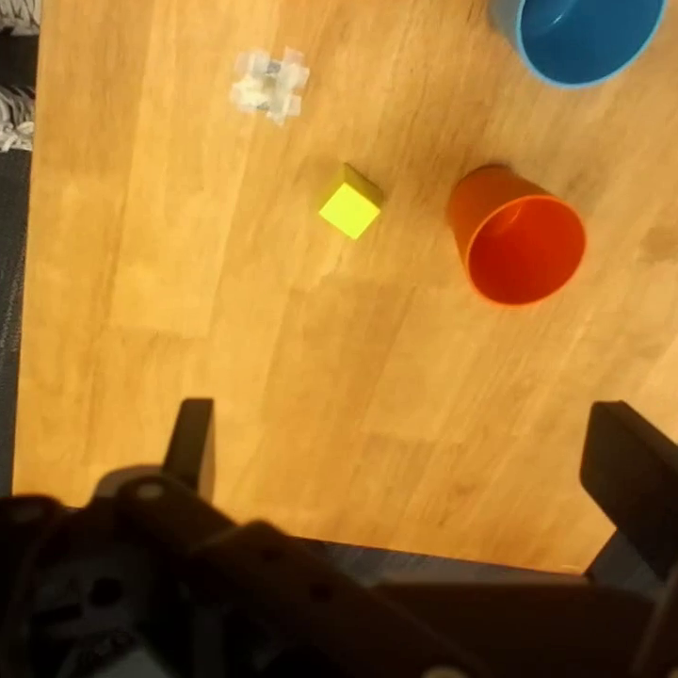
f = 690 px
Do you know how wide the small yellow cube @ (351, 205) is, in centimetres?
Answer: 4 cm
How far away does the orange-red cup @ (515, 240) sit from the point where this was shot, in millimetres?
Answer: 496 mm
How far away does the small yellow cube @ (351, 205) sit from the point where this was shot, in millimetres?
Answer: 470 mm
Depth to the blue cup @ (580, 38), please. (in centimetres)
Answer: 41 cm
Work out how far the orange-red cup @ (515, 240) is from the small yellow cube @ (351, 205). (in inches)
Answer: 5 in
